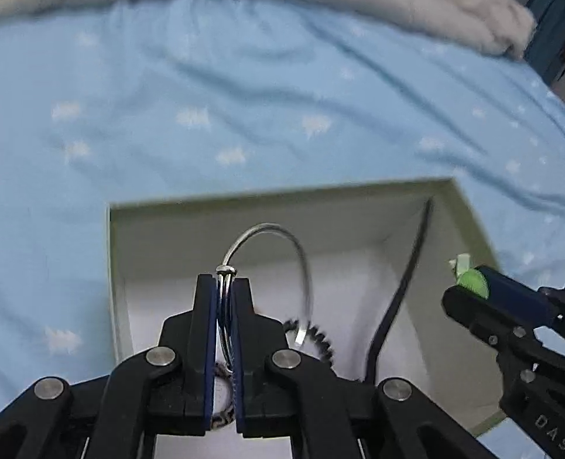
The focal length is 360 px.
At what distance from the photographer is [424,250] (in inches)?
11.51

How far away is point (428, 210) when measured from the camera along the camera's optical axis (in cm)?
27.7

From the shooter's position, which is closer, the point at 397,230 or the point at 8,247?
the point at 8,247

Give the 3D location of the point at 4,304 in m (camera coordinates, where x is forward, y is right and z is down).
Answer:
(0.203, -0.198, 0.061)

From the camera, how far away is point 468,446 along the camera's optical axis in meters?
0.054

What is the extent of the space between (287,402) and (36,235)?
256mm

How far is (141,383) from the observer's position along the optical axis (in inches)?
2.60

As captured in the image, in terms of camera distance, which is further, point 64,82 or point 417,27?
point 417,27

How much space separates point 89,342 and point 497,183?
52.1 cm

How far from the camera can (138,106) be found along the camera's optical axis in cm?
32.6

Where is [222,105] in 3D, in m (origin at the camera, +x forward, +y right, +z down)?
(0.363, -0.061, -0.131)

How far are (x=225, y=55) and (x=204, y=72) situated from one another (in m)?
0.052

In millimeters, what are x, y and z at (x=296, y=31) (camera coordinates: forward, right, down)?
(484, 30, -293)

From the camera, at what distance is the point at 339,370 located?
26.8 centimetres

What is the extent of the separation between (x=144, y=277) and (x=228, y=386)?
3.84 inches

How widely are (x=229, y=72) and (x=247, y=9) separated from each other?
7.33 inches

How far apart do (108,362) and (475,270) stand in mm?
238

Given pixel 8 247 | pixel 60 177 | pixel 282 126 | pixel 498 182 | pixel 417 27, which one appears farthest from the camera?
pixel 417 27

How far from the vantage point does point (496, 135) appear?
21.24 inches

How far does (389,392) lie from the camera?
70 millimetres

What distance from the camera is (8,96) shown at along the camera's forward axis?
284 mm

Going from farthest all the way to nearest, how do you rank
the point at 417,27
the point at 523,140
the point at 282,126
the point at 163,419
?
the point at 417,27, the point at 523,140, the point at 282,126, the point at 163,419
